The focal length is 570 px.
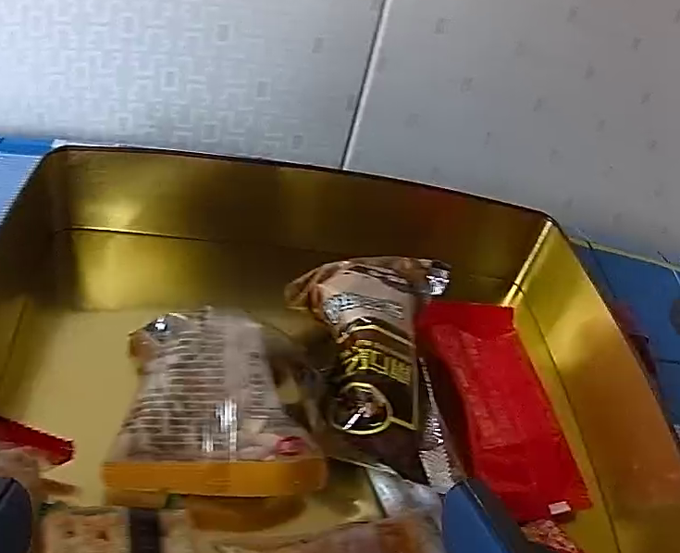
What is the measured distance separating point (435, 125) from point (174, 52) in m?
0.191

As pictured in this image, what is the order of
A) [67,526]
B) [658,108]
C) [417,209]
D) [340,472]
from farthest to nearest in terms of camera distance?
1. [658,108]
2. [417,209]
3. [340,472]
4. [67,526]

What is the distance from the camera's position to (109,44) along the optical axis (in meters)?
0.335

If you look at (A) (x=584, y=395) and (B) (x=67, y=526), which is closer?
(B) (x=67, y=526)

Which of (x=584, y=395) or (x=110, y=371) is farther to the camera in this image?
(x=584, y=395)

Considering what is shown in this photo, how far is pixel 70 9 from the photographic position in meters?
0.312

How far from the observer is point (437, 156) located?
42.4 centimetres

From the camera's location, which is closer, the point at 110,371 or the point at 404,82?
the point at 110,371

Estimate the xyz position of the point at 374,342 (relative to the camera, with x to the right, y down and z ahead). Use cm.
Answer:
(1.4, 2.5, 22.1)

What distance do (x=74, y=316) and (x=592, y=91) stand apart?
39.2 centimetres

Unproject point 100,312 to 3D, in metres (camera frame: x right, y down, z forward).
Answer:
(-0.108, 0.016, 0.240)

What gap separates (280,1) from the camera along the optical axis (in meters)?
0.335

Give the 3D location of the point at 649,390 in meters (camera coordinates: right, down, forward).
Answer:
(0.140, 0.046, 0.222)

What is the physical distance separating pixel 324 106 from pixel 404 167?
79 millimetres

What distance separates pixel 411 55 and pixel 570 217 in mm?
208

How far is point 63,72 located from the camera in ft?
1.114

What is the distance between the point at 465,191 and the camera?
0.446 m

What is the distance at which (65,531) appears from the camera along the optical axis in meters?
0.139

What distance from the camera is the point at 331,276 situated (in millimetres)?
249

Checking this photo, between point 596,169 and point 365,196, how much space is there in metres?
0.260

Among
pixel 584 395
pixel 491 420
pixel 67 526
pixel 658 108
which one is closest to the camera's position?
pixel 67 526

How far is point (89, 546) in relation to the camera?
138 millimetres

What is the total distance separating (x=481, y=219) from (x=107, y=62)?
0.259 m
